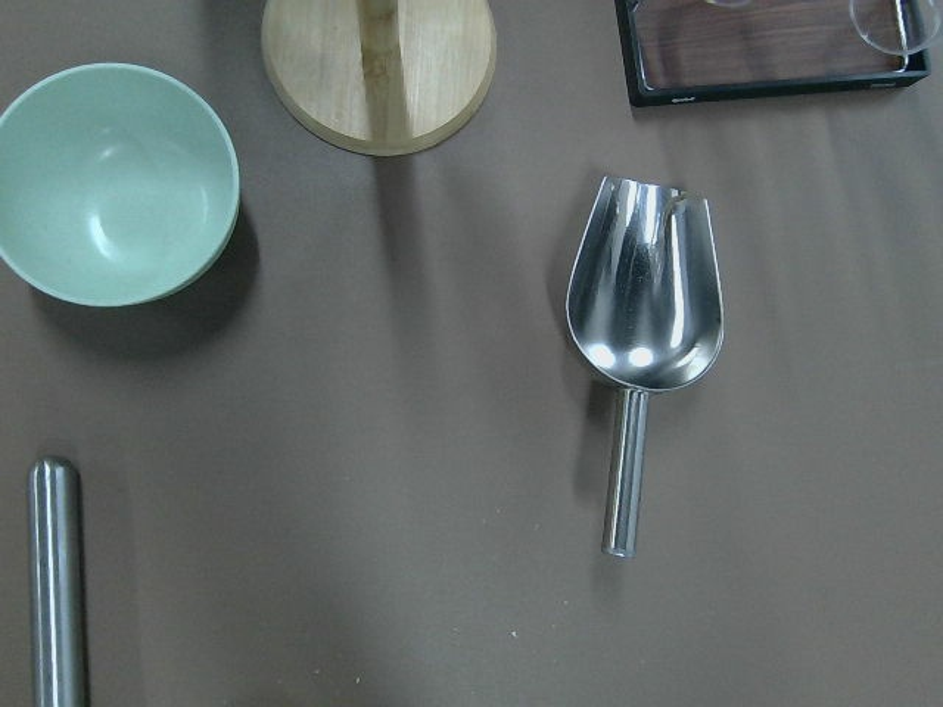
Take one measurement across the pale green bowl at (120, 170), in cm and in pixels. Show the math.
Physical span: about 13.2 cm
Edge pixels: (119, 64), (119, 304)
Span in the image = 304 - 64 = 240 px
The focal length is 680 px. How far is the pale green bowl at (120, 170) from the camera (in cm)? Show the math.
Depth = focal length * physical span / span in the image = 680 * 13.2 / 240 = 37.4 cm
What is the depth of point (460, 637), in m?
0.415
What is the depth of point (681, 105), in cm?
46.5
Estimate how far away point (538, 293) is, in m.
0.442
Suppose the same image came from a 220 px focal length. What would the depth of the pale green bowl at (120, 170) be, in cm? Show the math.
Depth = focal length * physical span / span in the image = 220 * 13.2 / 240 = 12.1 cm
